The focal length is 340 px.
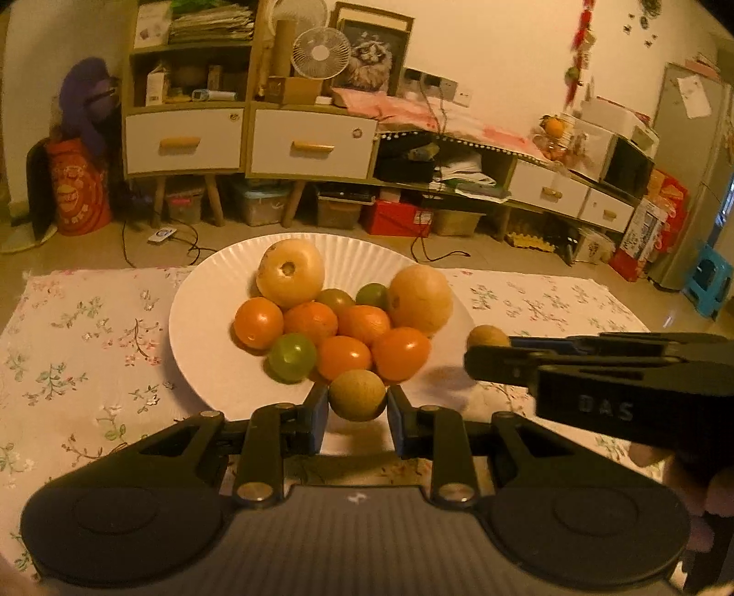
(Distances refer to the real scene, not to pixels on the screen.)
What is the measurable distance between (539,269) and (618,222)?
0.71 metres

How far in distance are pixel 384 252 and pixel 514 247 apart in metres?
1.25

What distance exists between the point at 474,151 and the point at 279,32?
2.596 feet

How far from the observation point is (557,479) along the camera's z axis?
0.06m

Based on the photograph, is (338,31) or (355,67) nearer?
(338,31)

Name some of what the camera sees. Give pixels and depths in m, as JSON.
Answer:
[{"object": "small tan round fruit", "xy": [357, 395], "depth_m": 0.143}, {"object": "white ribbed plate", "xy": [207, 321], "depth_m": 0.208}]

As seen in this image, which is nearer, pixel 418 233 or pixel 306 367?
pixel 306 367

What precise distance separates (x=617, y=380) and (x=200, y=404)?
19.7 centimetres

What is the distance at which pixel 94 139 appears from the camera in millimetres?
725

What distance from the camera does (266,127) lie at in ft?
2.77

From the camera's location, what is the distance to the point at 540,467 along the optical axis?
0.203 feet

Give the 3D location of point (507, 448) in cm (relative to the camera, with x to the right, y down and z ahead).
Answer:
(3.8, 3.4, 7.5)

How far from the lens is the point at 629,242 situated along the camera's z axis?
4.564 feet

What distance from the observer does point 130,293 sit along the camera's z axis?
253mm

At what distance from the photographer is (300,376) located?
202 millimetres

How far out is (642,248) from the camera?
4.349 feet

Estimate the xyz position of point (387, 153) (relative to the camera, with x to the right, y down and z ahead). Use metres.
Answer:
(0.099, -0.500, 0.979)

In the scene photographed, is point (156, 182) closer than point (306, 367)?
No
